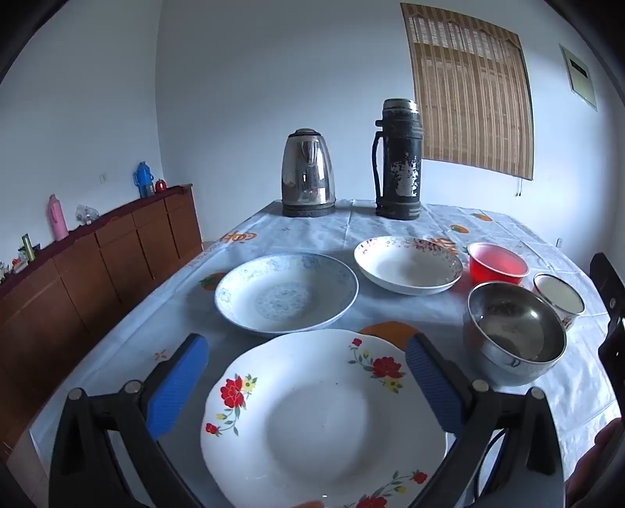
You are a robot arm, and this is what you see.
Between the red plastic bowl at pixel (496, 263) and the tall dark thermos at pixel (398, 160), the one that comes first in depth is the red plastic bowl.
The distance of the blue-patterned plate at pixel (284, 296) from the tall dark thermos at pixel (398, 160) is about 46.5 cm.
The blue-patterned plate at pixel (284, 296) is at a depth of 31.4 cm.
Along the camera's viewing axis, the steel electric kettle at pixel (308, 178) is 61.7 cm out.
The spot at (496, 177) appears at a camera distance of 141.9 cm.
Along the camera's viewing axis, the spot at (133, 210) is 157.2 cm out.
